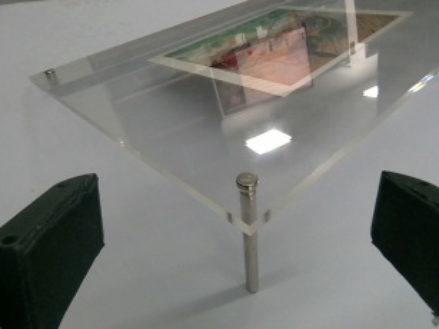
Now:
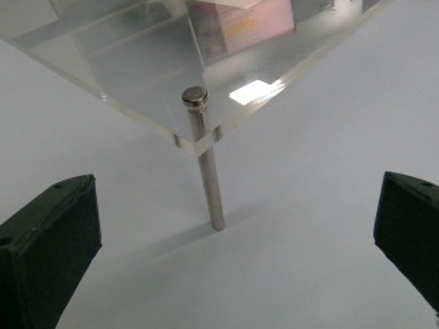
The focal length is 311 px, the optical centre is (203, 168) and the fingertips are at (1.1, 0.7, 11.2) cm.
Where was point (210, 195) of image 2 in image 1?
[249, 262]
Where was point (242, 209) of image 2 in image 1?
[276, 273]
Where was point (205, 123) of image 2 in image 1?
[254, 203]
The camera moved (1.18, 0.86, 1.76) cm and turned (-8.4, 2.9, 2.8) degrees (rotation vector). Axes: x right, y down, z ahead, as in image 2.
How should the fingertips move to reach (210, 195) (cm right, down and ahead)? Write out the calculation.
Same point in image 1: (249, 262)
Lens distortion: small
Corrected for the turn = (249, 262) rotated by (8.4, -2.9, -2.8) degrees = (235, 212)
Disparity in x = 235 − 210 = 25 px
Pixels from centre = 235 − 203 = 32 px
Depth = (focal length × move right − pixels from centre × move ahead) ÷ disparity = (311 × 1.18 − 32 × 1.76) ÷ 25 = (366.98 − 56.32) ÷ 25 = 310.66 ÷ 25 = 12.4 cm
Right of the camera = (x − centre x) × depth ÷ focal length = (210 − 203) × 12.4 ÷ 311 = 0.3 cm
Down from the camera = (y − centre y) × depth ÷ focal length = (195 − 168) × 12.4 ÷ 311 = 1.1 cm
From the fingertips = (right, down, depth) − fingertips = (0.3, 1.1, 12.4) − (1.1, 0.7, 11.2) = (-0.8, 0.4, 1.2) cm
Between the fingers? maybe
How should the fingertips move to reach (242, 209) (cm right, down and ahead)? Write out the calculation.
Same point in image 1: (276, 273)
Lens distortion: small
Corrected for the turn = (276, 273) rotated by (8.4, -2.9, -2.8) degrees = (261, 220)
Disparity in x = 261 − 242 = 19 px
Pixels from centre = 261 − 203 = 58 px
Depth = (focal length × move right − pixels from centre × move ahead) ÷ disparity = (311 × 1.18 − 58 × 1.76) ÷ 19 = (366.98 − 102.08) ÷ 19 = 264.9 ÷ 19 = 13.9 cm
Right of the camera = (x − centre x) × depth ÷ focal length = (242 − 203) × 13.9 ÷ 311 = 1.7 cm
Down from the camera = (y − centre y) × depth ÷ focal length = (209 − 168) × 13.9 ÷ 311 = 1.8 cm
From the fingertips = (right, down, depth) − fingertips = (1.7, 1.8, 13.9) − (1.1, 0.7, 11.2) = (0.6, 1.1, 2.7) cm
Between the fingers? no
